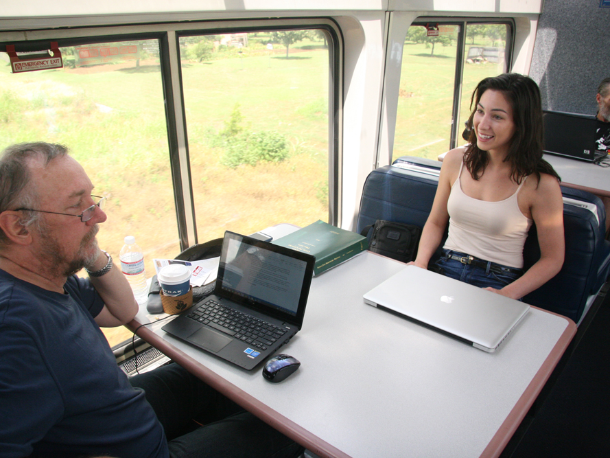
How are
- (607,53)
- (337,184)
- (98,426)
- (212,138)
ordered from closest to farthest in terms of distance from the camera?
(98,426) → (212,138) → (337,184) → (607,53)

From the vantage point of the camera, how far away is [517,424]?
42.0 inches

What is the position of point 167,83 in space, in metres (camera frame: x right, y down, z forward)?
(-0.60, -0.63, 2.01)

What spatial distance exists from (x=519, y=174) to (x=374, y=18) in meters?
1.40

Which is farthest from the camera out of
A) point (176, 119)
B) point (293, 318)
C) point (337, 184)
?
point (337, 184)

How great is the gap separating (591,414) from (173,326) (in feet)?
5.74

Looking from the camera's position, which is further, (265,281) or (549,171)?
(549,171)

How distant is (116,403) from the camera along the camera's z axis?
1.14m

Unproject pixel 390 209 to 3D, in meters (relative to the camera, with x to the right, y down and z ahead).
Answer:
(0.42, -0.10, 2.29)

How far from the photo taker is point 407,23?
9.35 ft

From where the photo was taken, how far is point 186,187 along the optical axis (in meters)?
2.23

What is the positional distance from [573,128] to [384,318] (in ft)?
8.07

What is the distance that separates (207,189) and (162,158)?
1.35 feet

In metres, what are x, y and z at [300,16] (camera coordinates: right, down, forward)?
(-0.02, -1.05, 2.28)

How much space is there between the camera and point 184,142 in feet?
7.05

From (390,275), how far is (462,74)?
3.08 m

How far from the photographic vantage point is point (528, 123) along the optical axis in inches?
70.0

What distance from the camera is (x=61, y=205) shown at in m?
1.14

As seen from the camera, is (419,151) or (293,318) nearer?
(293,318)

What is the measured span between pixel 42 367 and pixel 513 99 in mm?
1762

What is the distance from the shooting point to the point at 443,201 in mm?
2031

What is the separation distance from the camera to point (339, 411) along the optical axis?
1.11 metres

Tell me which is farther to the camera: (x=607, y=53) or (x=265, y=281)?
(x=607, y=53)
